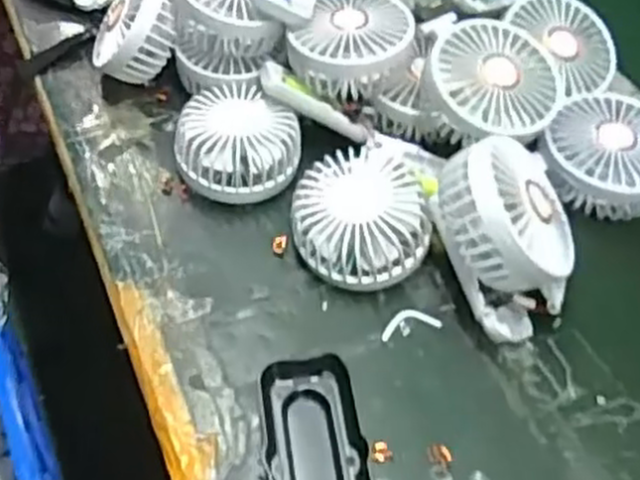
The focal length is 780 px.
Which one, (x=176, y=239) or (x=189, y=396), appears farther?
(x=176, y=239)

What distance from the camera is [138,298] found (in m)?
0.50

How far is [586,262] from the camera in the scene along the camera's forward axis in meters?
0.53

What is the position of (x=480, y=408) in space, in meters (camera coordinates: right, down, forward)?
(0.090, 0.094, 0.473)

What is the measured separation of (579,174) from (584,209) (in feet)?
0.10

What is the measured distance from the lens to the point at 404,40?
52.2 centimetres

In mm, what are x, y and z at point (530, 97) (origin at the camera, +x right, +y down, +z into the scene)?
(137, -94, 521)

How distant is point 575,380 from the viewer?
0.48 meters

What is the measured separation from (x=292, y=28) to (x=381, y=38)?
0.06 meters

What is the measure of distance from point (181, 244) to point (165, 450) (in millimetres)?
139

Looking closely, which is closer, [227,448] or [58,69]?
[227,448]

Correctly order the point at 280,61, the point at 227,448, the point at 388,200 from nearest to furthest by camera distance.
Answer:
the point at 227,448, the point at 388,200, the point at 280,61

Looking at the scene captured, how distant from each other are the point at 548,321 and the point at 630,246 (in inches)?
3.42

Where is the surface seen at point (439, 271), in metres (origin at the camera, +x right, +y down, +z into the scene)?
(0.075, 0.019, 0.519)

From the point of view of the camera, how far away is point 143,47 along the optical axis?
22.06 inches

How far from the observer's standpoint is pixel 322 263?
50.6 centimetres

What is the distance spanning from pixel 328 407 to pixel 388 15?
0.27 meters

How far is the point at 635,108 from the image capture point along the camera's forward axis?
55.1cm

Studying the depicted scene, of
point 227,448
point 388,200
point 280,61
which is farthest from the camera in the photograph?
point 280,61

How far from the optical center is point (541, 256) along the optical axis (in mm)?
450

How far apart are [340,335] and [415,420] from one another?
2.57 inches

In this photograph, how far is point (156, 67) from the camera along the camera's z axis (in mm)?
580

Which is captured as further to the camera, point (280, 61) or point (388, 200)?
point (280, 61)
